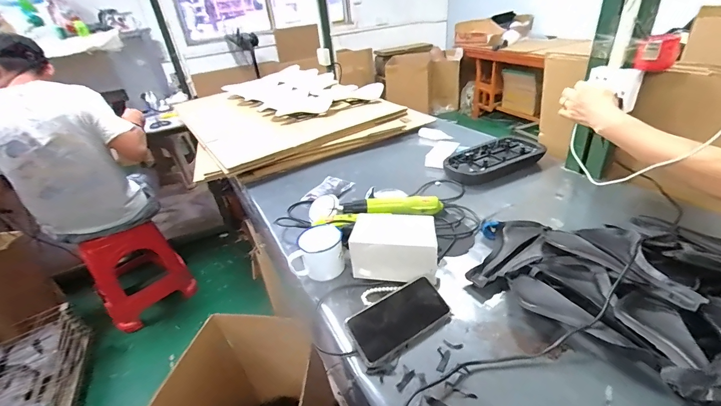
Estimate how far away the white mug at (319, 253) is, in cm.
67.3
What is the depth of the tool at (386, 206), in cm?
80.2
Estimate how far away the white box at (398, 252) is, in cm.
65.0
